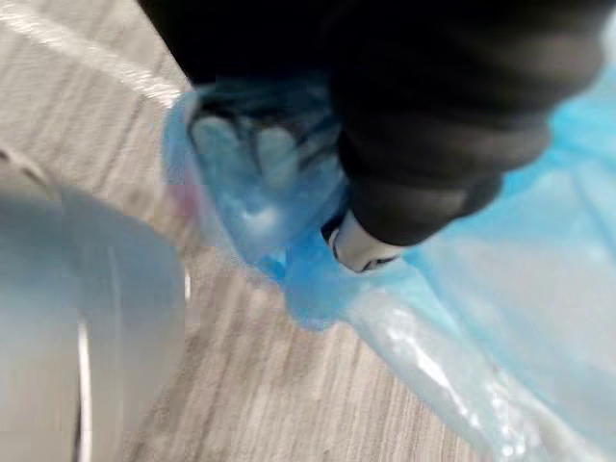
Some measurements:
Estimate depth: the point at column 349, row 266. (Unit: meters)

about 0.091m

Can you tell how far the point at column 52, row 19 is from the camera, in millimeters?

about 448mm

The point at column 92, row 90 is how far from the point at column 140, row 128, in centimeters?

about 8.3cm

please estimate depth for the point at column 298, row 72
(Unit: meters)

about 0.061m

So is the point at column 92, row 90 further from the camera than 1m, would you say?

no

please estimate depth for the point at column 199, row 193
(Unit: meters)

about 0.102m

